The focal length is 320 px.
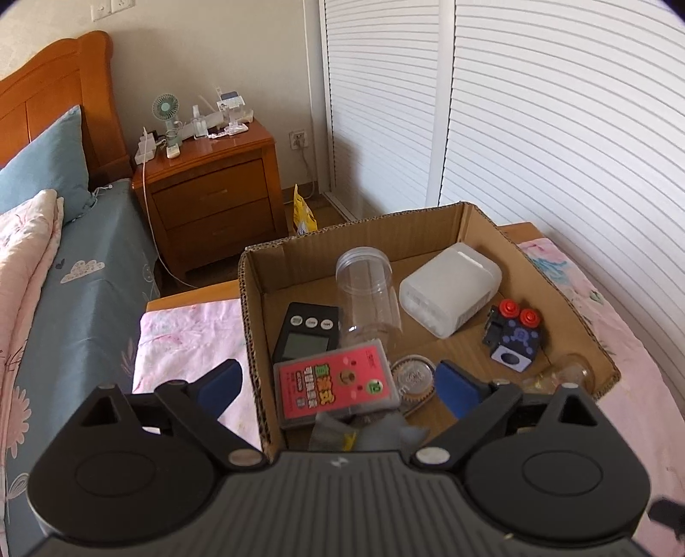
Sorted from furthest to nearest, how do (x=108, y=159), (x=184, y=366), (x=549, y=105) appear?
(x=108, y=159) > (x=549, y=105) > (x=184, y=366)

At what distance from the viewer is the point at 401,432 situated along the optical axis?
17.9cm

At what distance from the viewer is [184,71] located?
90.2 cm

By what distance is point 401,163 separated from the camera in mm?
906

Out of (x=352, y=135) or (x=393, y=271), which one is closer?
(x=393, y=271)

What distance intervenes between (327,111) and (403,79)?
0.60m

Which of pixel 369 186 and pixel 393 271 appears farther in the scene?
pixel 369 186

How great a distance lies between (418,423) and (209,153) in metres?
0.93

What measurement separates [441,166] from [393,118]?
0.881 ft

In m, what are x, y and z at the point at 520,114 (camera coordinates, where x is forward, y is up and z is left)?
(0.437, 0.307, -0.322)

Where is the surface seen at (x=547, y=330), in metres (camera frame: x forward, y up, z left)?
(0.242, -0.039, -0.188)

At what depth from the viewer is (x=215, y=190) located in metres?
0.93

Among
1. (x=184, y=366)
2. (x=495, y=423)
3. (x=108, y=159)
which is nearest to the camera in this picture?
(x=495, y=423)

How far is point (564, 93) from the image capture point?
33.4 cm

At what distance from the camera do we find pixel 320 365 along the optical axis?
0.777 ft

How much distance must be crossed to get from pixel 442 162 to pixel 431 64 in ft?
0.81

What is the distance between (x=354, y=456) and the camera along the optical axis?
0.06 metres

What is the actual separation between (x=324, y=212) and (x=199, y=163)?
0.70 metres

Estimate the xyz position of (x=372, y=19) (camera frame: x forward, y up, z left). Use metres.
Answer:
(0.695, 0.797, -0.098)

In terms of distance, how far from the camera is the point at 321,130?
1.31 m

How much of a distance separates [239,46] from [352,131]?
585 millimetres

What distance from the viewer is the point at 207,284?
43.46 inches

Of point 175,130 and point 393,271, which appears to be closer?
point 393,271
